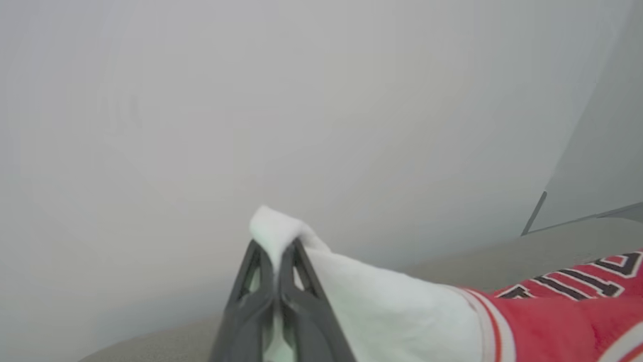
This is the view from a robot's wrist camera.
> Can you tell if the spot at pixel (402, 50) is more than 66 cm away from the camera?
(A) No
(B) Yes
A
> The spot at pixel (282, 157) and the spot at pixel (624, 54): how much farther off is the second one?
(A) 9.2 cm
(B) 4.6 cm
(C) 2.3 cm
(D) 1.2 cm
A
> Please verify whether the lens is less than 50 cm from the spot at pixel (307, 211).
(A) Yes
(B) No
B
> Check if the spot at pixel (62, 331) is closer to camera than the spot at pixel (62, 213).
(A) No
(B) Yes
A
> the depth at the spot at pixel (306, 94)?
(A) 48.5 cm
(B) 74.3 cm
A
